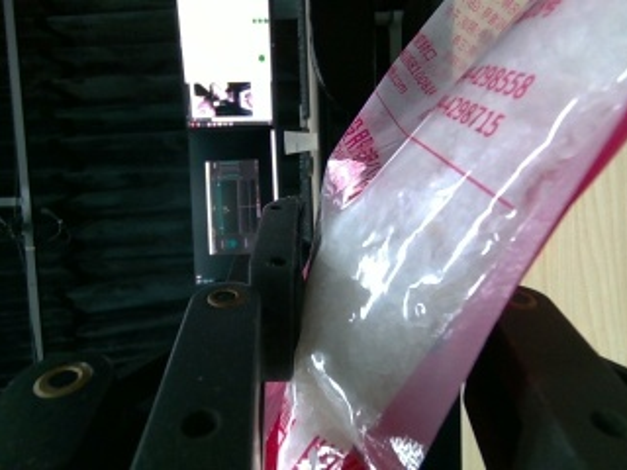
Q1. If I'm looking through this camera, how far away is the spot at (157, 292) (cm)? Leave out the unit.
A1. 213.0

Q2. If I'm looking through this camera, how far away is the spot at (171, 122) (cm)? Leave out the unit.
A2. 208.8

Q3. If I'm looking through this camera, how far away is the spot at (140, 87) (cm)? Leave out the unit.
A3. 208.2

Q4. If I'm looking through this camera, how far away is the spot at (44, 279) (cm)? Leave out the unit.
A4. 213.4

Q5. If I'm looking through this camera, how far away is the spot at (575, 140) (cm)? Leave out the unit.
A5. 5.9

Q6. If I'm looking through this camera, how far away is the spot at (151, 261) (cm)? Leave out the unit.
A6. 212.4

